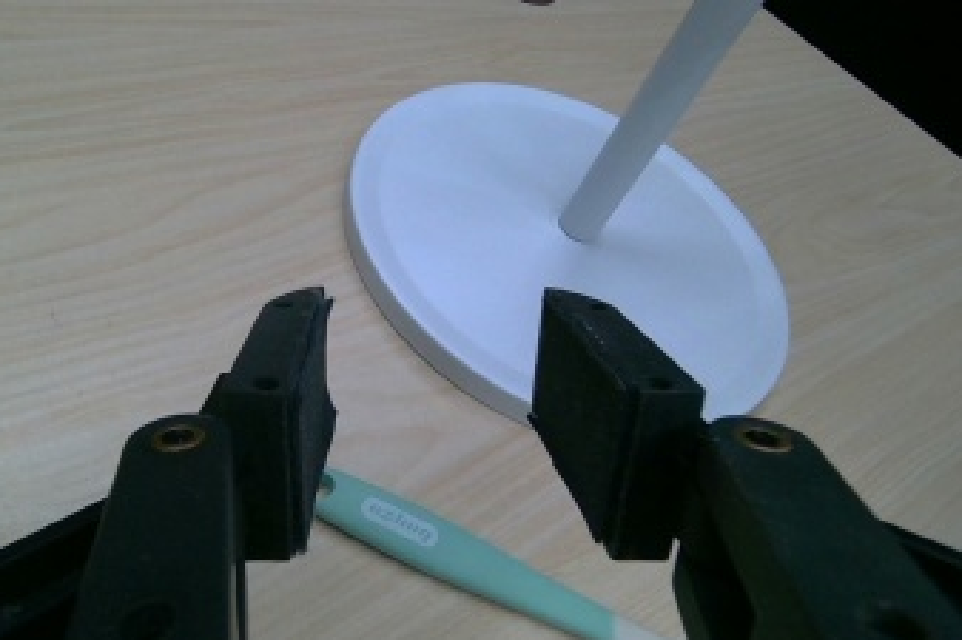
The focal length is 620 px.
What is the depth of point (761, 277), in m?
0.29
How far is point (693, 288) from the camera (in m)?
0.28
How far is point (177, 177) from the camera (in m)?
0.25
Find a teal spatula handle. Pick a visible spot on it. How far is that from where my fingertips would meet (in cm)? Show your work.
Where the fingertips would meet: at (445, 382), depth ≈ 11.4 cm
Teal spatula handle: at (399, 527), depth ≈ 18.4 cm
Forward = object depth - fingertip depth = 18.4 - 11.4 = 7.0 cm
Right of the fingertips ≈ -0.8 cm
Down from the fingertips ≈ 4.8 cm
Total distance = √(forward² + right² + down²) = √(7.0² + (-0.8)² + 4.8²) = 8.5 cm
